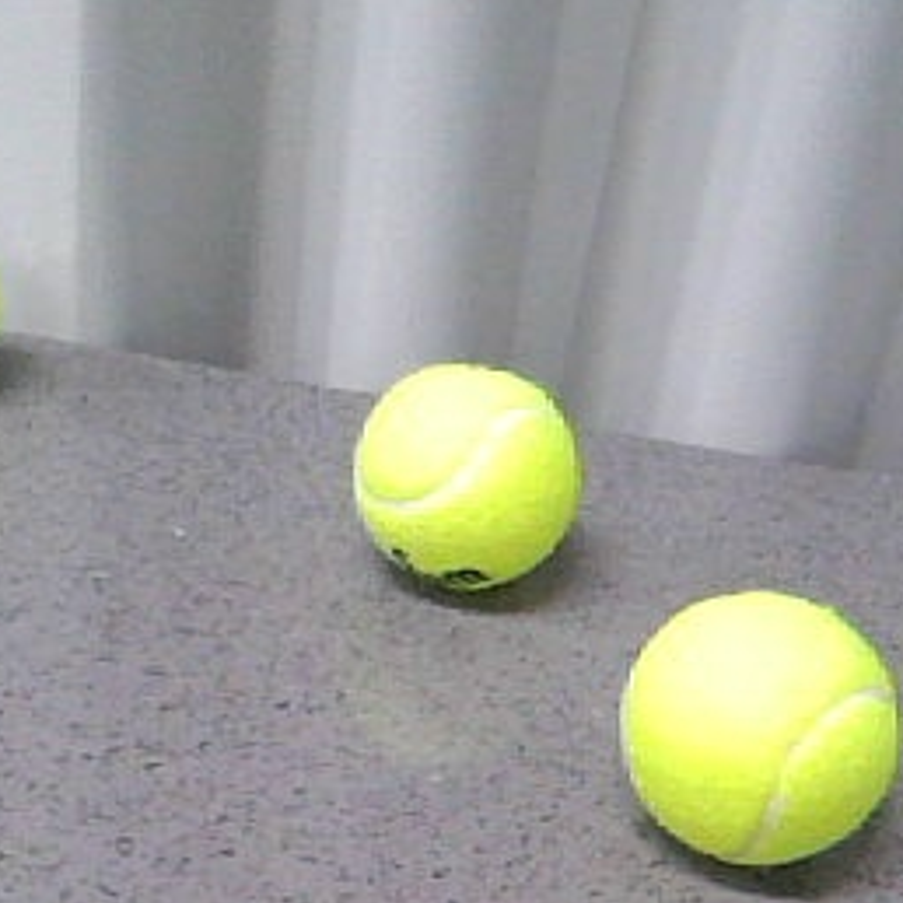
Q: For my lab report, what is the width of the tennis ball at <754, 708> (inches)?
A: Somewhere near 2.6 in.
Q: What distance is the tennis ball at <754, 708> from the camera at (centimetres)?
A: It's roughly 39.7 cm from the lens.
